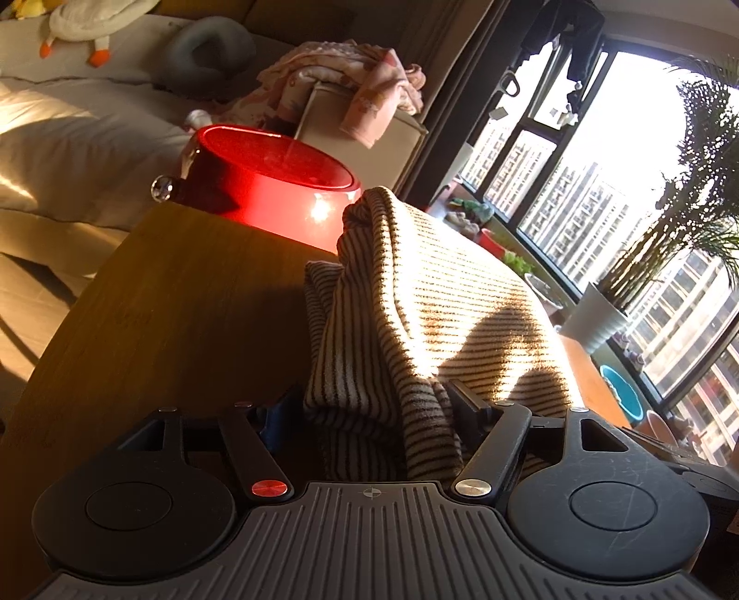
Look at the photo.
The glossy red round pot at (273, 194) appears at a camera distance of 31.0 centimetres.
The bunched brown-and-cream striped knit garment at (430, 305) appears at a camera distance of 15.1 centimetres.
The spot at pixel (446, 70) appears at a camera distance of 68.9 centimetres.
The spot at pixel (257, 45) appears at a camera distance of 85.3 centimetres.
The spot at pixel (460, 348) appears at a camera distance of 15.0 centimetres.
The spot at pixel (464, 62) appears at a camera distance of 68.2 centimetres.
